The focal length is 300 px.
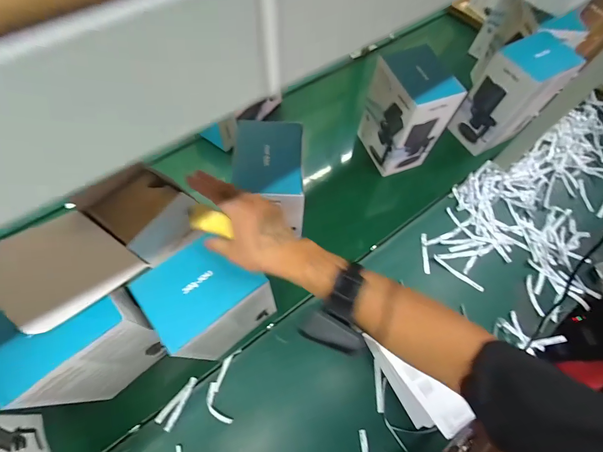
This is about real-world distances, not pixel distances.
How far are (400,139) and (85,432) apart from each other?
85.4 cm

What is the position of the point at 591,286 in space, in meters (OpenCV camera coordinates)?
(0.613, 0.128, 0.643)

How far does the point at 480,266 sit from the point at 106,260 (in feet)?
2.408

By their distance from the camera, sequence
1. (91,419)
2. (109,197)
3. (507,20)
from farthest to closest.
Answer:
(507,20) > (91,419) > (109,197)

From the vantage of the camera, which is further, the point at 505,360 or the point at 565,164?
the point at 565,164

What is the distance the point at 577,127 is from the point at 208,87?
3.438 feet

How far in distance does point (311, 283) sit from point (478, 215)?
0.571 metres

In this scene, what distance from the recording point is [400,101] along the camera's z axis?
1.942ft

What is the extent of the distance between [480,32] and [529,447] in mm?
1048

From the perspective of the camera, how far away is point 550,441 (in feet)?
0.713

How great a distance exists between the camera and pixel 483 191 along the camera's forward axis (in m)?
0.741

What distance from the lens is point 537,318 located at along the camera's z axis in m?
0.628

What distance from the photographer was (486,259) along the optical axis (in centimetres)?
67.7

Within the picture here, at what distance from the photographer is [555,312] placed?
2.051ft

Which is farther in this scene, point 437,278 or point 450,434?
point 437,278

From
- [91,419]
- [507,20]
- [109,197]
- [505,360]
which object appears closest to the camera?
[505,360]

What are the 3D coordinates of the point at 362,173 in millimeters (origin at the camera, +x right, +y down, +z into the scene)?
(175, -150, 866)

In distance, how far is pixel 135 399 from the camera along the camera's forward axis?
2.170ft

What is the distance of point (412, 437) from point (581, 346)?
510mm

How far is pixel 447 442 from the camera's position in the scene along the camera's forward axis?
0.478 meters

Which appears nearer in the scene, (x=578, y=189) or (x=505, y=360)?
(x=505, y=360)

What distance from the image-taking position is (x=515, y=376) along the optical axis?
0.258 metres

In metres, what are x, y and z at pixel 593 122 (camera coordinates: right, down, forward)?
(0.768, -0.272, 0.799)
